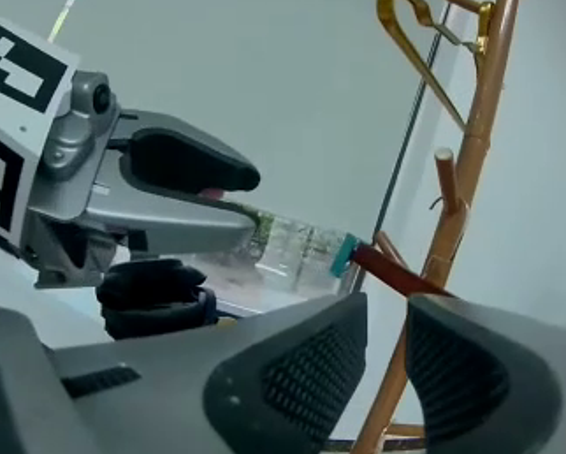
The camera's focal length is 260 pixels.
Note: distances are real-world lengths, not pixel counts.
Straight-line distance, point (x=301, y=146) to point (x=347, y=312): 98.9 centimeters.
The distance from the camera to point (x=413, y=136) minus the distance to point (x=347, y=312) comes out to 84.2 centimeters.
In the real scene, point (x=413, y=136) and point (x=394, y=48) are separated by 41.0 centimeters, point to point.
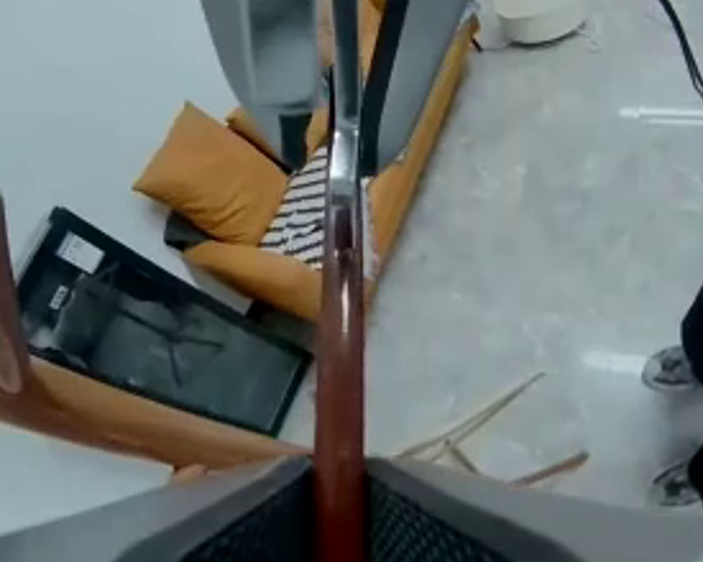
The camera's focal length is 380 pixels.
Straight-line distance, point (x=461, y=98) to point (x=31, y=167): 187.0 centimeters.
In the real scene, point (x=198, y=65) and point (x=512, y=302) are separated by 146.9 centimeters, point to point.
